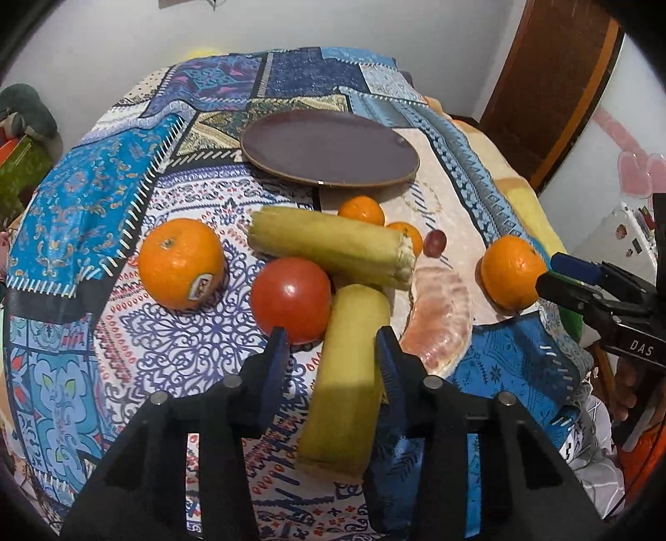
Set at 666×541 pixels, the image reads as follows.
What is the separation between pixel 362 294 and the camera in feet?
0.480

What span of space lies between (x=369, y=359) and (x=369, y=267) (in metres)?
0.049

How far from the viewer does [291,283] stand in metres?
0.132

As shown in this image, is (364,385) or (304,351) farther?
(304,351)

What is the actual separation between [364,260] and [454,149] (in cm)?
29.4

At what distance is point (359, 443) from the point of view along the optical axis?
0.097 meters

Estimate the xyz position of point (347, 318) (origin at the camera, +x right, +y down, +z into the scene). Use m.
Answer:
(0.007, 0.027, 0.138)

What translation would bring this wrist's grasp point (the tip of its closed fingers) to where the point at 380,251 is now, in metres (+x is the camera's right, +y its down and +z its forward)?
(0.025, -0.044, 0.005)

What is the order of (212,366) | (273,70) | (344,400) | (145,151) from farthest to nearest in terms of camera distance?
(273,70) → (145,151) → (212,366) → (344,400)

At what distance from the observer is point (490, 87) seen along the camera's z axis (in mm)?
1415

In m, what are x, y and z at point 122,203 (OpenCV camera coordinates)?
(-0.210, -0.064, 0.182)

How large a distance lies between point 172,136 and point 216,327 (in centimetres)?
25.7

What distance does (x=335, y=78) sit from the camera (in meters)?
0.402

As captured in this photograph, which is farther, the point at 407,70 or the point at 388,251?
the point at 407,70

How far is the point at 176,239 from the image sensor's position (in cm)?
13.5

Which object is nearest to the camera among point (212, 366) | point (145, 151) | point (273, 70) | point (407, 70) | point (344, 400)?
point (344, 400)

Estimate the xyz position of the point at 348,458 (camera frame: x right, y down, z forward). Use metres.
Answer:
(0.006, 0.085, 0.091)

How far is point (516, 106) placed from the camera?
1.296 meters

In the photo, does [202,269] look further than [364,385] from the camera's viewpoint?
Yes

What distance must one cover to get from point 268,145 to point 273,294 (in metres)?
0.192

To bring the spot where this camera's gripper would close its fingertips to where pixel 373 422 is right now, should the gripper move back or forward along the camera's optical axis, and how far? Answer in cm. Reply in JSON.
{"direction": "back", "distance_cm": 2.2}

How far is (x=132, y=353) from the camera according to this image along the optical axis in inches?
4.63

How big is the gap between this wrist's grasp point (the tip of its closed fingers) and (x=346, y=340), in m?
0.007

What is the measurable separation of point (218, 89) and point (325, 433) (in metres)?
0.502

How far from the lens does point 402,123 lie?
341 mm

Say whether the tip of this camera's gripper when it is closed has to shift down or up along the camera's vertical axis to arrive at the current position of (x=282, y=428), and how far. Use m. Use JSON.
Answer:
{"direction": "down", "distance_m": 0.052}

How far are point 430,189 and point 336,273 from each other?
17.2 cm
